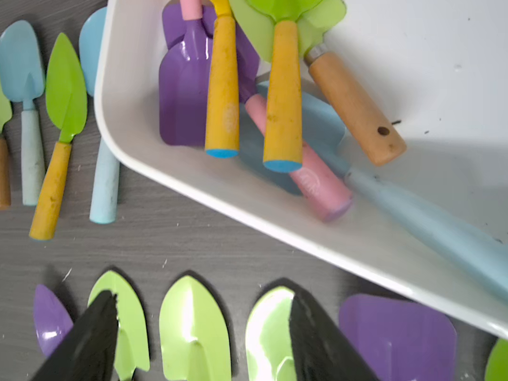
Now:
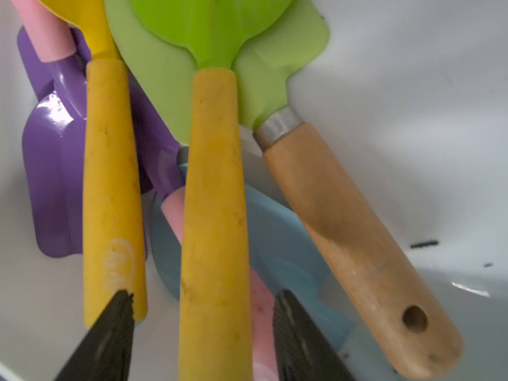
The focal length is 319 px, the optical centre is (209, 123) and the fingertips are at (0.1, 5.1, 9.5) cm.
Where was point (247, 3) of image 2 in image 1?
out of view
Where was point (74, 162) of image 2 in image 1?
[186, 84]
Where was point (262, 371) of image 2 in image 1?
[305, 171]
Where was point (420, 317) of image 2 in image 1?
[386, 130]
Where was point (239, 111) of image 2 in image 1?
[298, 43]
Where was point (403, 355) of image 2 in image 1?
[377, 151]
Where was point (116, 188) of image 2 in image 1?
[230, 78]
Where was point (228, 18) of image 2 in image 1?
out of view
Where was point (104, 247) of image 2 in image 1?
[223, 107]
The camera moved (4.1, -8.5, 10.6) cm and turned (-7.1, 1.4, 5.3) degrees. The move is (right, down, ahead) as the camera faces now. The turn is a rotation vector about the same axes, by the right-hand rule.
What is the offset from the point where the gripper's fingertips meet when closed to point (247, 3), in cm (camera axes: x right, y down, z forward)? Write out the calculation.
Match in image 1: out of view, so can't triangulate
Depth by eye: about 11.1 cm
Right of the camera: about 1.4 cm
Down from the camera: about -3.9 cm
From the fingertips = (right, down, depth) - fingertips = (1.4, -3.9, 11.1) - (0.1, 5.1, 9.5) = (1.3, -9.0, 1.6) cm
Is that point where the fingertips would close? no
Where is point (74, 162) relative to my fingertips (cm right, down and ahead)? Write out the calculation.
Match in image 1: (186, 84)
Lens distortion: small
With the camera's turn undone = (186, 84) rotated by (7.1, -1.4, -5.3) degrees = (172, 46)
Shift in y = 46 - 162 = -116 px
Pixels from centre = 46 - 123 = -77 px
Depth = (focal length * move down - pixels from centre * move ahead) / shift = (319 * (-8.5) - (-77) * 10.6) / (-116) = (-2711.5 - (-816.2)) / (-116) = -1895.3 / (-116) = 16.3 cm
Right of the camera = (x - centre x) * depth / focal length = (74 - 209) * 16.3 / 319 = -6.9 cm
Down from the camera = (y - centre y) * depth / focal length = (162 - 123) * 16.3 / 319 = 2.0 cm
From the fingertips = (right, down, depth) - fingertips = (-6.9, 2.0, 16.3) - (0.1, 5.1, 9.5) = (-7.0, -3.1, 6.8) cm
Is that point where the fingertips would close? no
